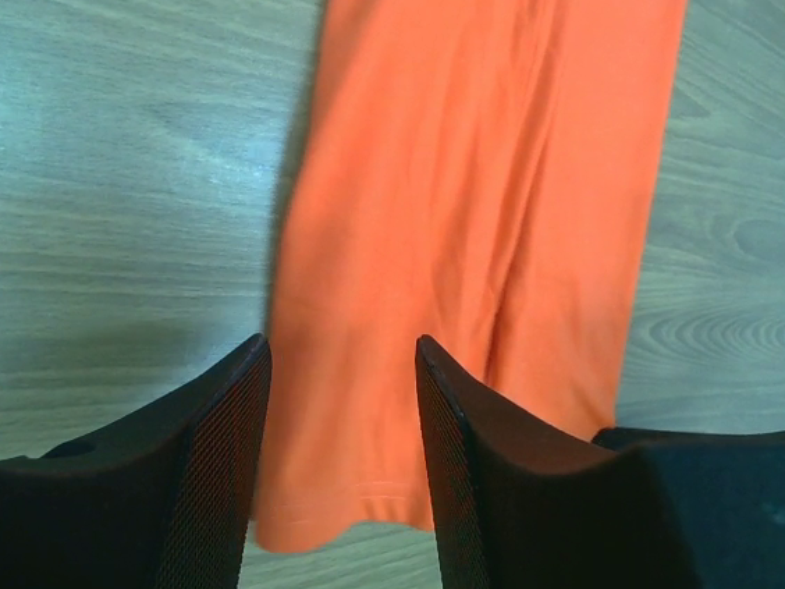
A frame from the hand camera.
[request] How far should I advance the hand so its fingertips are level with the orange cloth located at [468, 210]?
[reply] 0.087 metres
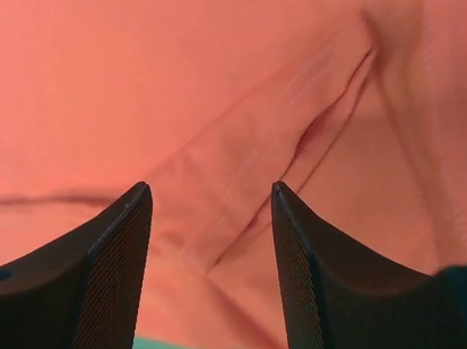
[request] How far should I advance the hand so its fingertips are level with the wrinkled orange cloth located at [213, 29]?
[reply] 0.102 metres
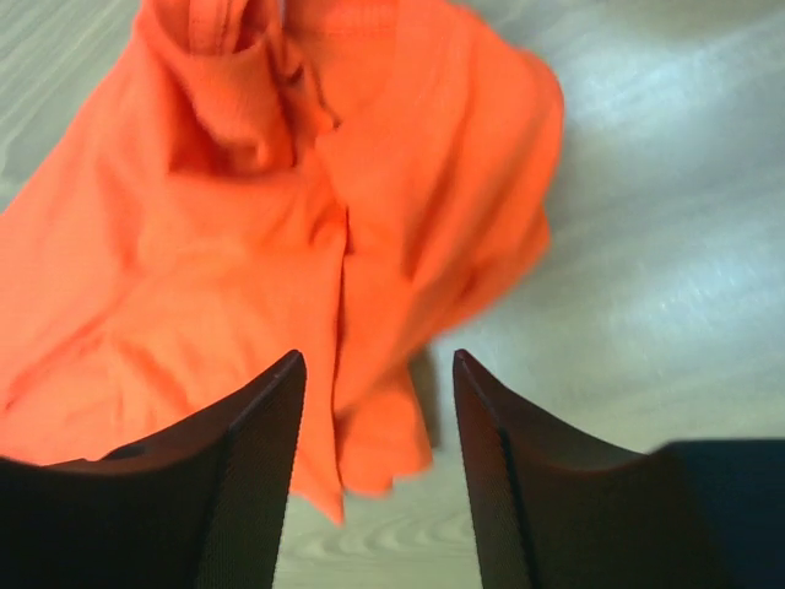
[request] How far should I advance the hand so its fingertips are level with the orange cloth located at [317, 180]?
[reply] 0.089 metres
